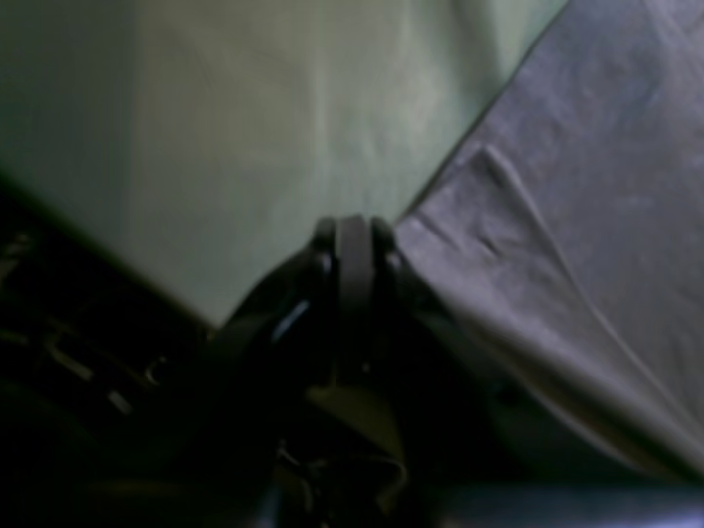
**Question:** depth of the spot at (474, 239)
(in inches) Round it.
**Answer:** about 7 inches

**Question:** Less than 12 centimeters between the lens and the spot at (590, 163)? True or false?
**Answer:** false

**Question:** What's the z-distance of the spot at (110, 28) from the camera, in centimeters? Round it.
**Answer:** about 18 centimeters

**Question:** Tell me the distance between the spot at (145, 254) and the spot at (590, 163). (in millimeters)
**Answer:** about 220 millimeters

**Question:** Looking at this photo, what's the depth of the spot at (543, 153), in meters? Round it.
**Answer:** about 0.20 meters

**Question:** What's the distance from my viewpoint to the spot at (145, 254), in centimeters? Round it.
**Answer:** about 16 centimeters

